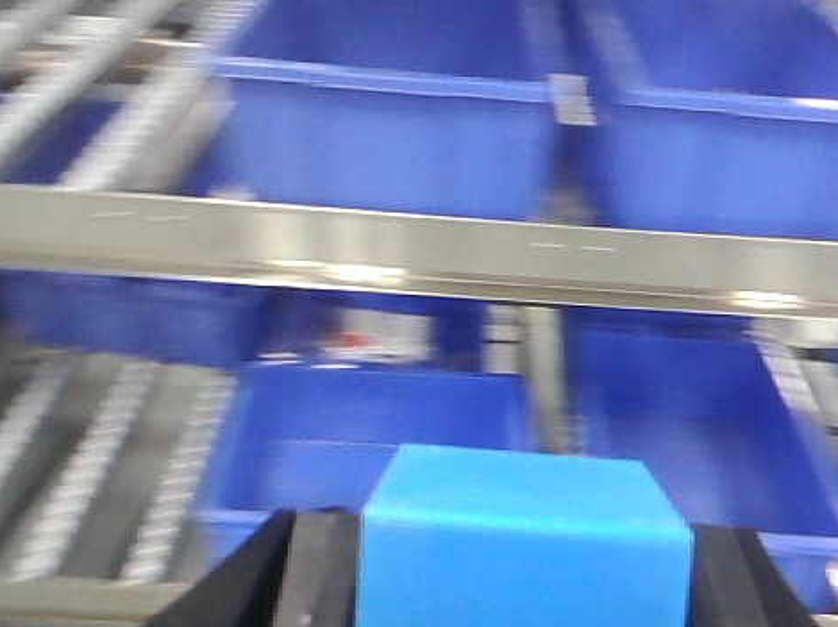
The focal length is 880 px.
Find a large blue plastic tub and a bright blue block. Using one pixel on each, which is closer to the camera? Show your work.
Large blue plastic tub: at (401, 106), depth ≈ 90.6 cm
Bright blue block: at (524, 579), depth ≈ 9.7 cm
Comparison: 9.7 < 90.6
Closer to the camera: bright blue block
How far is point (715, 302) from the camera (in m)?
1.00
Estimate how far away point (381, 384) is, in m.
1.32
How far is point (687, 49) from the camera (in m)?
1.12
